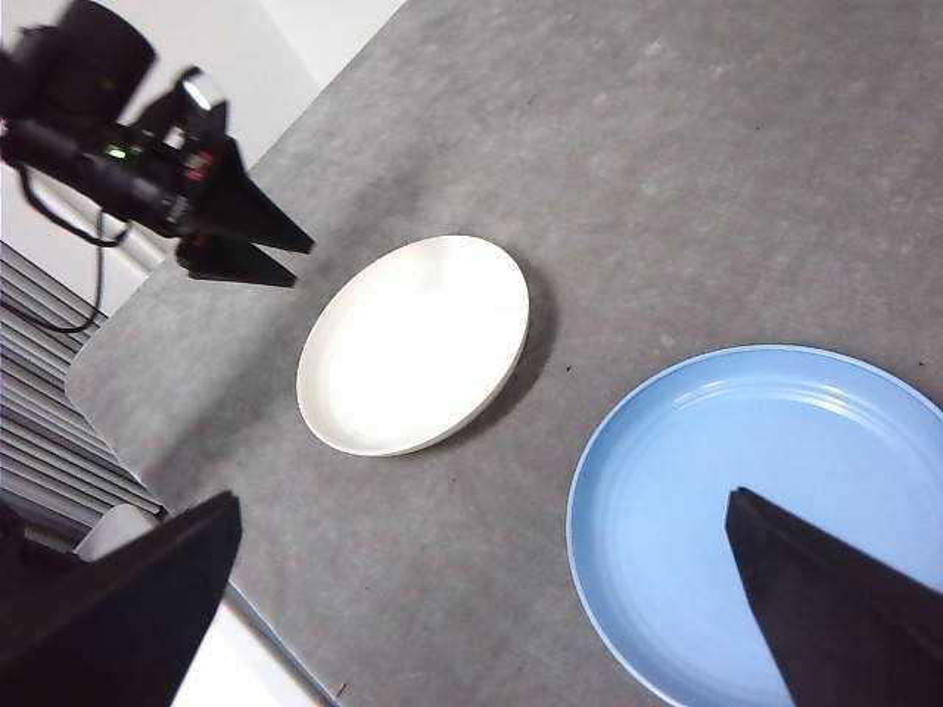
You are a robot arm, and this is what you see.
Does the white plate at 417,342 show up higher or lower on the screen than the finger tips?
Higher.
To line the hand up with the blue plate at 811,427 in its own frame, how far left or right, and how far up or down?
Right by 177 millimetres, down by 97 millimetres.
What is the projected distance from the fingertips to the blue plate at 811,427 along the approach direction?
218 millimetres.
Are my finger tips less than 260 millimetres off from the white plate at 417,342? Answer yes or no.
No.
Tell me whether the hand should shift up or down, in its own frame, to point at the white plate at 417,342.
Down.
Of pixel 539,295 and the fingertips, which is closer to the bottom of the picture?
The fingertips.
